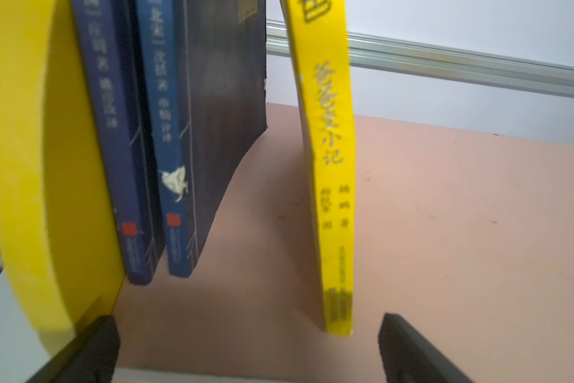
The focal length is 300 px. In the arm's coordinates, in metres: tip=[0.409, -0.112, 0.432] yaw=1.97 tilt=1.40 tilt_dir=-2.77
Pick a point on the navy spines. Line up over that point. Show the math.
Navy spines: at (141, 88)
Where the gripper would land: (238, 359)
Error right in the image ≈ -0.038 m
Error up in the image ≈ 0.032 m
Image right, in the arm's axes = (cos(yaw), sin(yaw)) = (cos(1.97), sin(1.97)) = (-0.389, 0.921)
Image up, in the arm's axes = (-sin(yaw), cos(yaw)) = (-0.921, -0.389)
Move = error right × image right + error up × image up = -0.038 × (-0.389, 0.921) + 0.032 × (-0.921, -0.389) = (-0.015, -0.047) m
New position = tip + move = (0.409, -0.112) + (-0.015, -0.047) = (0.394, -0.159) m
Distance to move = √((-0.015)² + (-0.047)²) = 0.049 m
Lined up before the move (within 0.02 m)? 0.049 ≥ 0.02, so no
